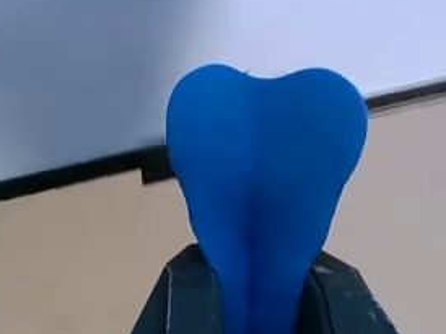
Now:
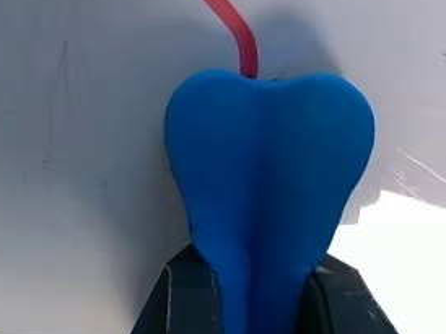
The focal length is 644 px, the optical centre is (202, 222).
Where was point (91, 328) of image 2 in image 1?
[114, 132]
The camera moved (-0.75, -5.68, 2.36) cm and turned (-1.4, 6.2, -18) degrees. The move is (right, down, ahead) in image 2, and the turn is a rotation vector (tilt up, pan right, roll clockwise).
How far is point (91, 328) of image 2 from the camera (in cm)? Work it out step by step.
Match in image 1: (114, 132)
Lens distortion: small
Without the rotation = (114, 132) rotated by (1.4, -6.2, 18) degrees = (78, 80)
Disparity in y = 80 − 328 = -248 px
Pixels from centre = 80 − 222 = -142 px
Depth = (focal length × move down − pixels from centre × move ahead) ÷ disparity = (644 × (-5.68) − (-142) × 2.36) ÷ (-248) = (-3657.92 − (-335.12)) ÷ (-248) = -3322.8 ÷ (-248) = 13.4 cm
